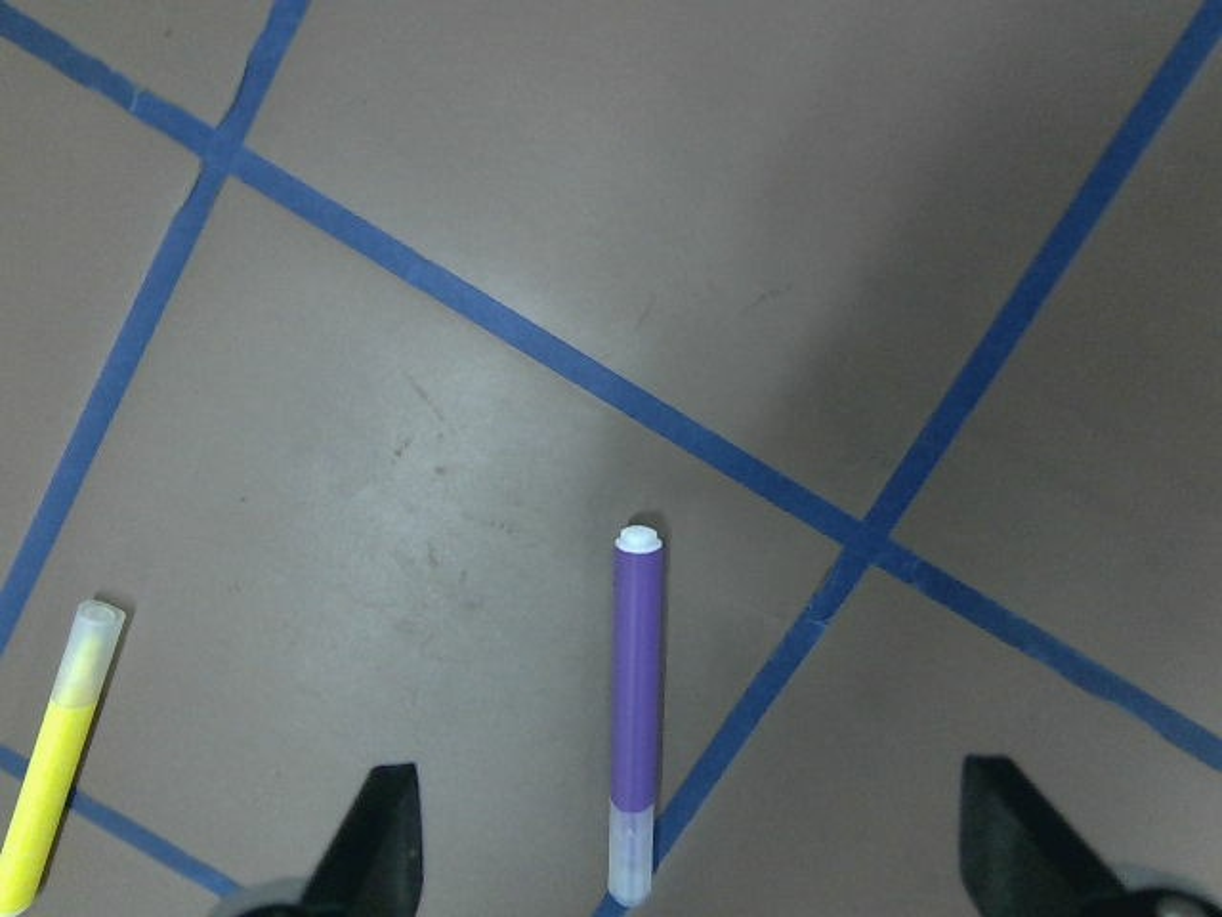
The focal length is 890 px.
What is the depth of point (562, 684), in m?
0.31
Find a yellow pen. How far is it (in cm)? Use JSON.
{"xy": [58, 765], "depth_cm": 31.9}
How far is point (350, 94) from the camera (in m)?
0.28
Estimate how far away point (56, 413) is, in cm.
30.3
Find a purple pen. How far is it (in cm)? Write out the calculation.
Location: (634, 715)
Edges: (612, 715), (662, 716)
Size in the image = sqrt((662 - 612)^2 + (716 - 715)^2) = 50 px
Physical size: about 1.7 cm
Distance from the camera = focal length * physical size / size in the image = 890 * 1.7 / 50 = 30.3 cm
